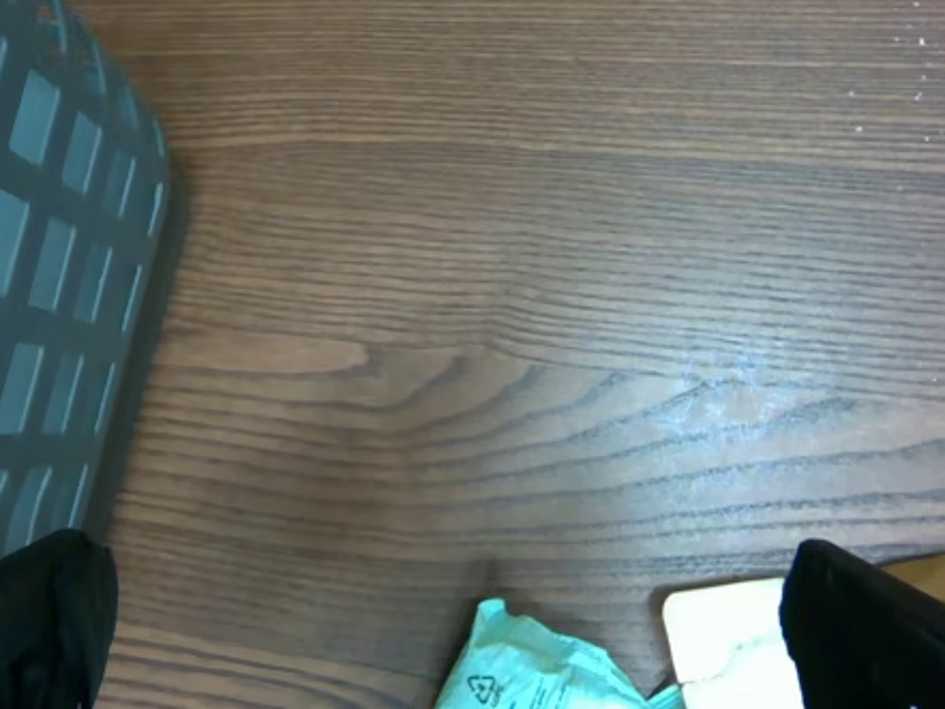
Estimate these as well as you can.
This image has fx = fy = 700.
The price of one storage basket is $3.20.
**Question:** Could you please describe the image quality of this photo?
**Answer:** Slightly soft, with a glare spot

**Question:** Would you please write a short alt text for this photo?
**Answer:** A wooden surface seen from above, with part of a grey-blue basket on the left and a crumpled teal packet at the bottom.

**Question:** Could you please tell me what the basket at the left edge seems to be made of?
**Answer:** It seems to be made of plastic.

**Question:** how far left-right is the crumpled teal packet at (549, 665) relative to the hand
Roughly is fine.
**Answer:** 4 cm right

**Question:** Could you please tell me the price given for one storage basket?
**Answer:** The price given for one storage basket is $3.20.

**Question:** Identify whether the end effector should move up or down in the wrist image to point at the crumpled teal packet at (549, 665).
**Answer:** down

